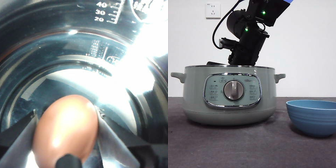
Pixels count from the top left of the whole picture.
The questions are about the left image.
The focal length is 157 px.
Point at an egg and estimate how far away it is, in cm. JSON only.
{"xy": [66, 131], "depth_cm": 9.5}
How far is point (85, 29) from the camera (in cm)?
13.1
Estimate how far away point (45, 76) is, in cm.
16.2
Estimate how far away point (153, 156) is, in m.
0.061
